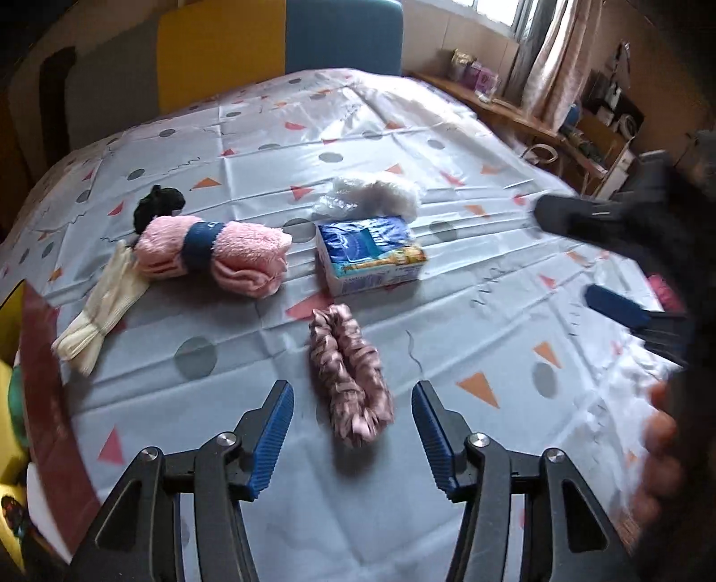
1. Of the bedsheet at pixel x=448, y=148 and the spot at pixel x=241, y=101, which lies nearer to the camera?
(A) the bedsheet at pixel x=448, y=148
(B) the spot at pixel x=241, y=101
(A)
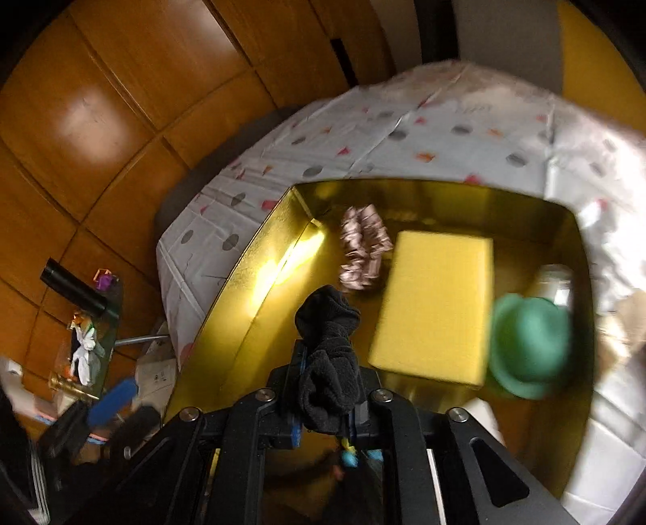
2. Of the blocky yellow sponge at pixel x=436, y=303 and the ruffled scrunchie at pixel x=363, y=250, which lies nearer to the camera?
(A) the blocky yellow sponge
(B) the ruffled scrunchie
(A)
